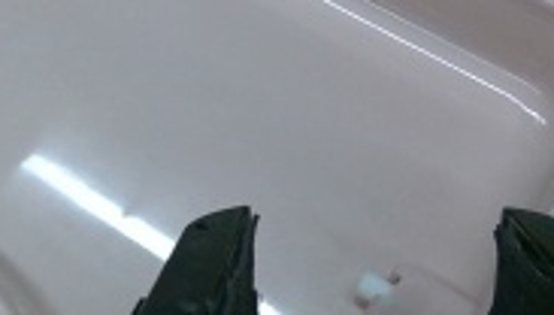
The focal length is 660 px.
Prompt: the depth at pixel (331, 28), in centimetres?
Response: 25.2 centimetres

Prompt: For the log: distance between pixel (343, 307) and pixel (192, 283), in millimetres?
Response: 141 millimetres

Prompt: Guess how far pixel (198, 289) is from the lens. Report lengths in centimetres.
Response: 7.7 centimetres

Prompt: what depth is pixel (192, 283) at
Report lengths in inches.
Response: 3.1 inches

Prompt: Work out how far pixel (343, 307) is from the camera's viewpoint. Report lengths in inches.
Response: 8.4 inches

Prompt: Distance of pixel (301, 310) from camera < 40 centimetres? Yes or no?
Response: yes

